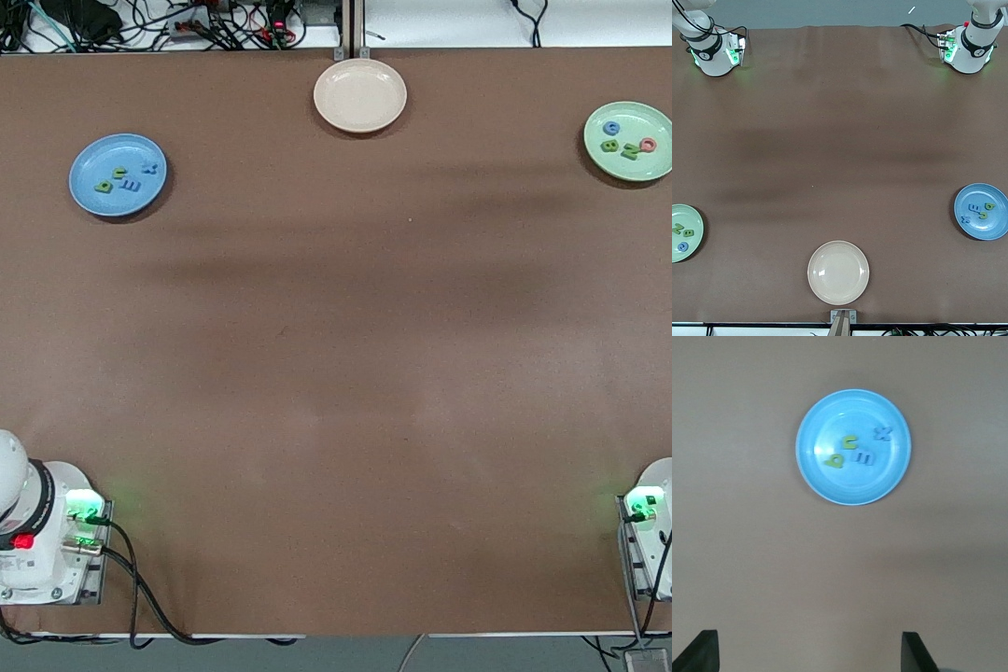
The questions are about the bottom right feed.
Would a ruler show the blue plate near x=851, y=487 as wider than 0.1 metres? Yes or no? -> yes
